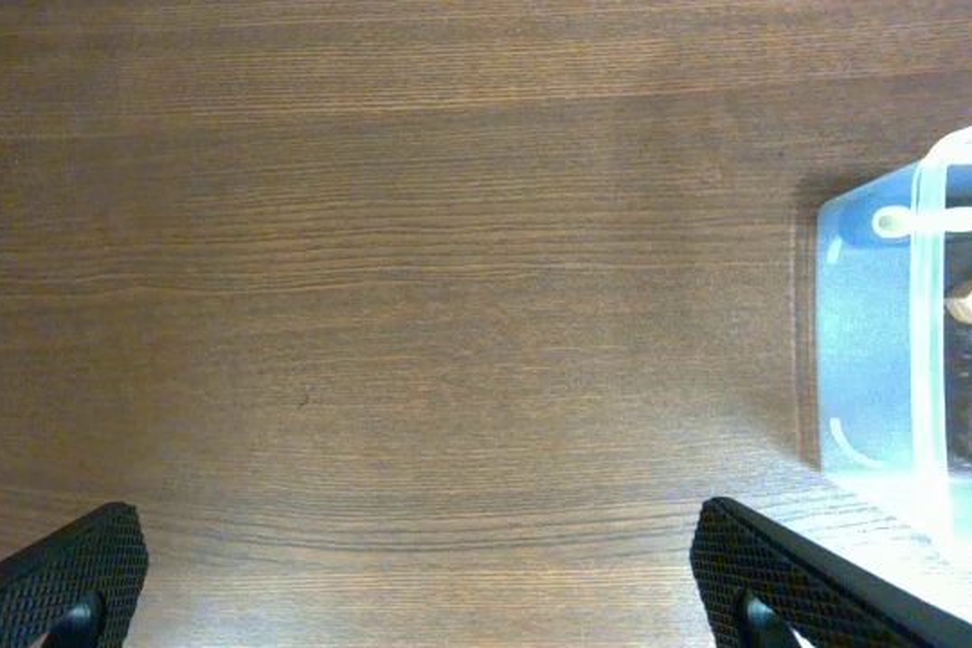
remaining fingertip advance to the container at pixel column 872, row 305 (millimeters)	235
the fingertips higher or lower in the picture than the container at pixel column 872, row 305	lower
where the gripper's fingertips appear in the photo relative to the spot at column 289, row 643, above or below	above
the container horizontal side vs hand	right
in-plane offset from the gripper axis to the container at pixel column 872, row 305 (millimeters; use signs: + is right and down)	(259, 64)
